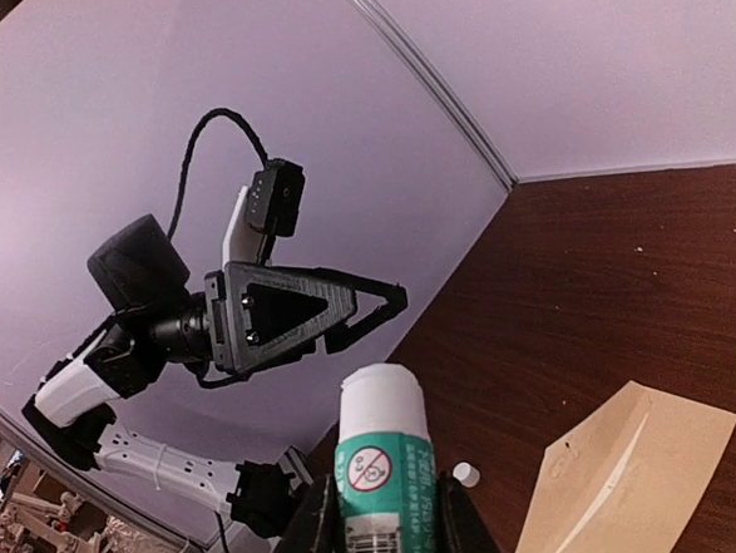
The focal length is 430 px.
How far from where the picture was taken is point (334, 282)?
24.0 centimetres

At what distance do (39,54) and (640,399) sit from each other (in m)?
0.963

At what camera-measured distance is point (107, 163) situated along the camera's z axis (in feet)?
1.872

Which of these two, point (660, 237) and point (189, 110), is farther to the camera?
point (189, 110)

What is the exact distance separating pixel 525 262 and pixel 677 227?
0.843ft

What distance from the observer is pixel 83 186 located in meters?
0.556

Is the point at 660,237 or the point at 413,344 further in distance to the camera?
the point at 413,344

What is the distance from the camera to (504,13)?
0.570 meters

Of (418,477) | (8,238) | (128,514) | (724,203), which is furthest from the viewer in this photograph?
(128,514)

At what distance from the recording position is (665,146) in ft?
1.768

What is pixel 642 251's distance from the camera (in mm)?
486

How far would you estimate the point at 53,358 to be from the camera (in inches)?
21.62

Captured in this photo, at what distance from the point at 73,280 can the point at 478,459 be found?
637 millimetres

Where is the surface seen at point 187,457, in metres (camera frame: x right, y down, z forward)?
(-0.235, 0.234, 0.485)

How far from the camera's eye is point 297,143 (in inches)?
27.96

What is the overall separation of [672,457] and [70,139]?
87.5cm

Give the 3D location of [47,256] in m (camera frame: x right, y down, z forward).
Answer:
(-0.505, -0.030, 0.537)

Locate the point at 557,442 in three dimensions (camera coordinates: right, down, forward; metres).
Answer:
(0.185, 0.163, 0.368)

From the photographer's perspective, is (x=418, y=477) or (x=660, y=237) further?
(x=660, y=237)

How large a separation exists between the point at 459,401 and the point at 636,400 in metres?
0.246

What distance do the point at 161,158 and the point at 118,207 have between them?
0.104 metres

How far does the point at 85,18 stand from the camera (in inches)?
20.24

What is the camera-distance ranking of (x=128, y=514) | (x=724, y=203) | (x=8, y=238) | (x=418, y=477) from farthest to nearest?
(x=128, y=514)
(x=8, y=238)
(x=724, y=203)
(x=418, y=477)
